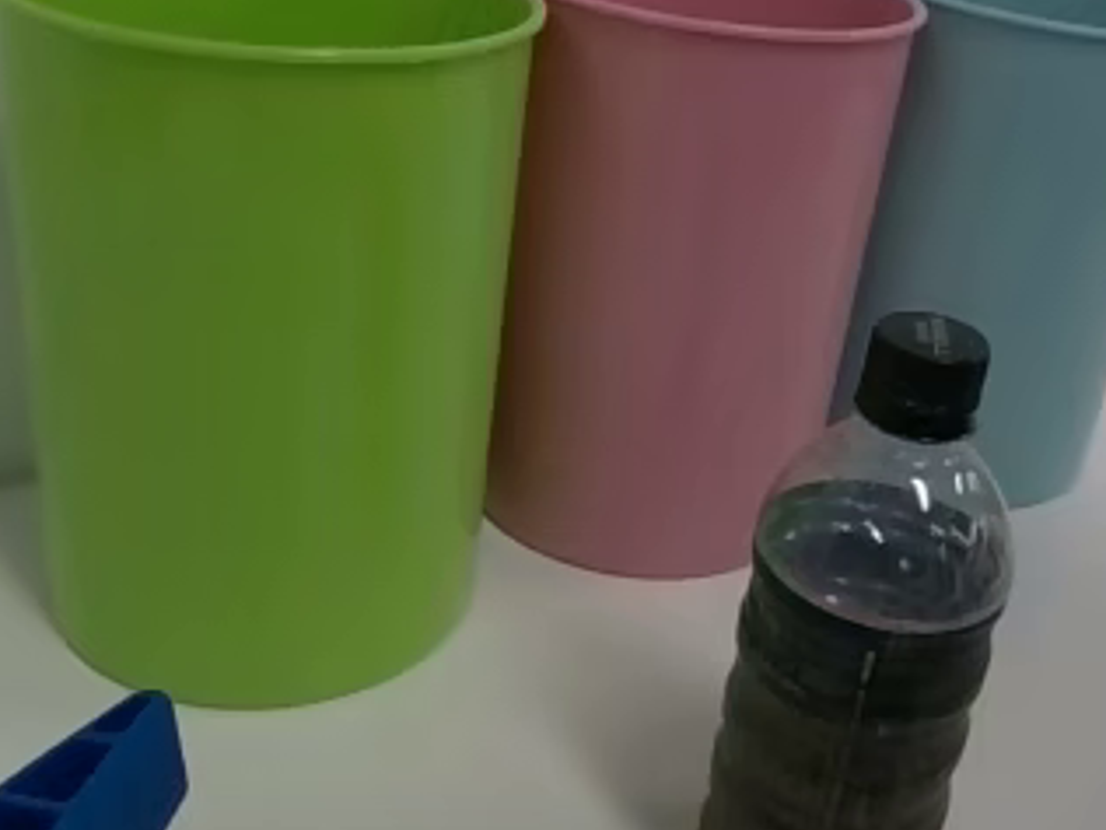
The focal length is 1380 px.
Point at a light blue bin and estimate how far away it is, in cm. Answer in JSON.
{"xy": [1041, 201], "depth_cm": 56.2}
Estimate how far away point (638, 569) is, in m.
0.547
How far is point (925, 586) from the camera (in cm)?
34.0
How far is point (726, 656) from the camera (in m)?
0.513
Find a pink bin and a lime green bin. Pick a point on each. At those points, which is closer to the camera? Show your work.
Pink bin: at (698, 236), depth ~ 48.1 cm
Lime green bin: at (253, 295), depth ~ 38.4 cm
Comparison: 38.4 < 48.1
Closer: lime green bin
